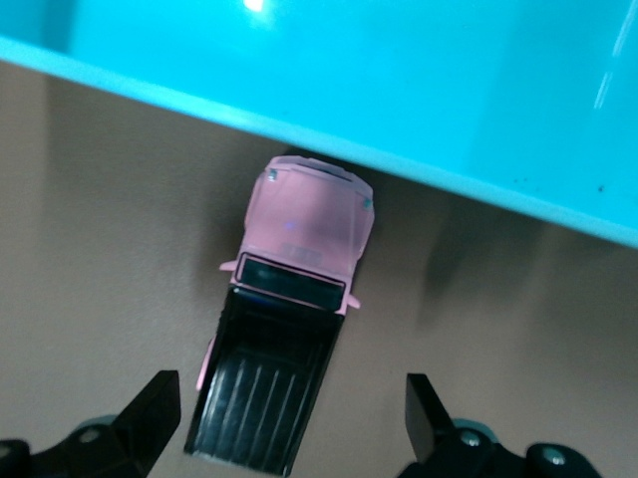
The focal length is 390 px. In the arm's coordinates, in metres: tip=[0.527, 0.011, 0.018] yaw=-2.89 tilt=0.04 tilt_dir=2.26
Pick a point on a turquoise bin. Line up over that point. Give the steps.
Turquoise bin: pixel (505, 128)
Spot straight below the gripper: (296, 380)
Offset right in the image ~ 0.091 m
Offset up in the image ~ 0.106 m
Image right, in the arm's axes = (cos(yaw), sin(yaw)) = (cos(-2.89), sin(-2.89)) = (-0.969, -0.249)
Image up, in the arm's axes = (-sin(yaw), cos(yaw)) = (0.249, -0.969)
Move = offset right * image right + offset up * image up = 0.091 * (-0.969, -0.249) + 0.106 * (0.249, -0.969) = (-0.062, -0.125) m
Goal = tip + move = (0.527, 0.011) + (-0.062, -0.125) = (0.465, -0.114) m
Length of the move = sqrt((-0.062)**2 + (-0.125)**2) = 0.140 m
Already lined up (within 0.02 m)? 0.140 >= 0.02, so no
